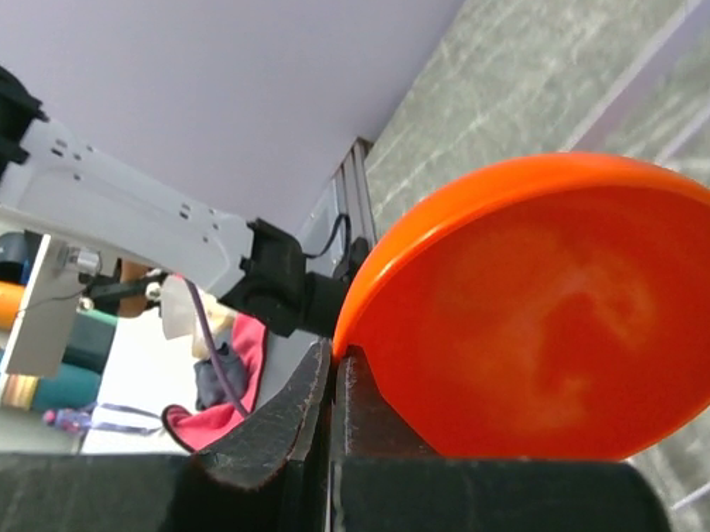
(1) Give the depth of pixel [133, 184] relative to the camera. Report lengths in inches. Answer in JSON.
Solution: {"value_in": 18.0}
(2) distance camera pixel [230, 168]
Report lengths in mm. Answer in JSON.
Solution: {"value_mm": 797}
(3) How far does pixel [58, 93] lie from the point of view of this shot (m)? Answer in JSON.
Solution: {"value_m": 0.703}
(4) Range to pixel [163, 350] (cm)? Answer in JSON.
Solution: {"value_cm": 267.3}
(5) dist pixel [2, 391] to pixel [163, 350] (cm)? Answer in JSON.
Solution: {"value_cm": 68.6}
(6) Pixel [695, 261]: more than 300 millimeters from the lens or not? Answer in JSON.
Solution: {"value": false}
